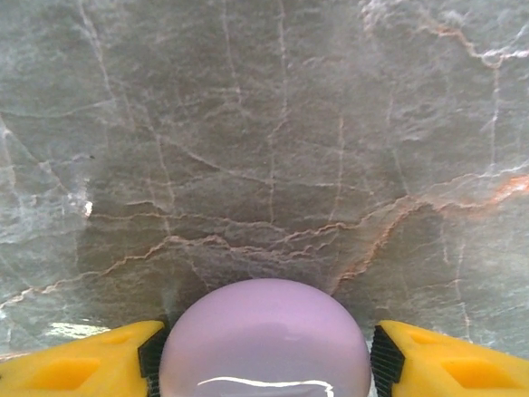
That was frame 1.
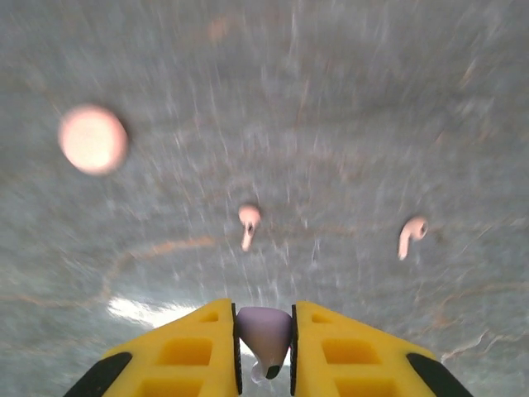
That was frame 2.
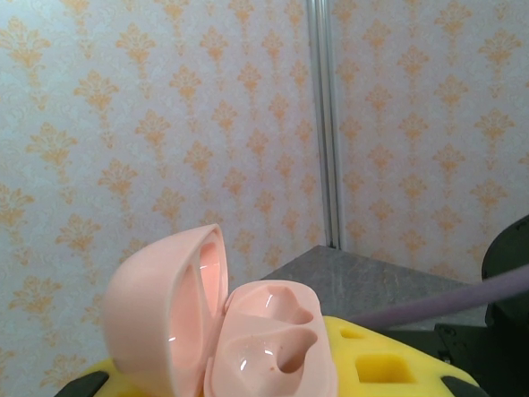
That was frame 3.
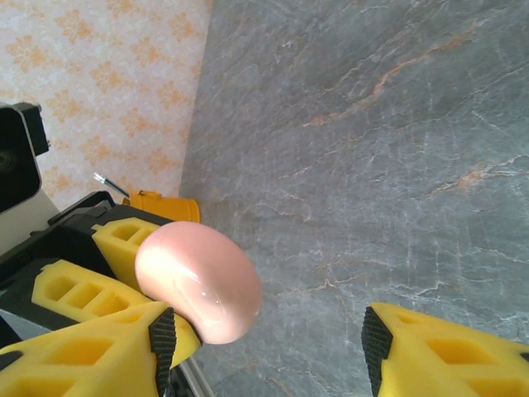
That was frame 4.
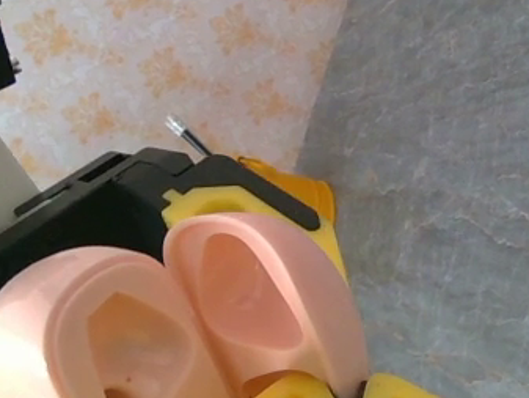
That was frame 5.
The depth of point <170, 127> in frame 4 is 71 cm.
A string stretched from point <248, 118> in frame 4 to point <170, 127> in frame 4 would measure 31 cm.
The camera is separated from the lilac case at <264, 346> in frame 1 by 7 cm.
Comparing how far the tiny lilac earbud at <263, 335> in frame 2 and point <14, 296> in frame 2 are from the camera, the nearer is the tiny lilac earbud at <263, 335> in frame 2.
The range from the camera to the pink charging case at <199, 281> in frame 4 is 10 cm.
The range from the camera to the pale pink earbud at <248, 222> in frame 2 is 25 cm.
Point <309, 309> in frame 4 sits 32 cm from the camera.
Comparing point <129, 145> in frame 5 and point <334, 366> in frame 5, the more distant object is point <129, 145> in frame 5.
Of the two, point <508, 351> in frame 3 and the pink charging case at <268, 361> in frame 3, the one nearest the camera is the pink charging case at <268, 361> in frame 3.
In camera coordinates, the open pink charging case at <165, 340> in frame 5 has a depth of 9 cm.
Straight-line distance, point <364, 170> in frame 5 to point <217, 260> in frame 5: 48 cm.
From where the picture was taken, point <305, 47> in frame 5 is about 75 cm away.
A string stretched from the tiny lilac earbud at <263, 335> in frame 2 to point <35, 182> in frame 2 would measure 27 cm.
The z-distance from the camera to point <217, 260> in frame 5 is 9 cm.
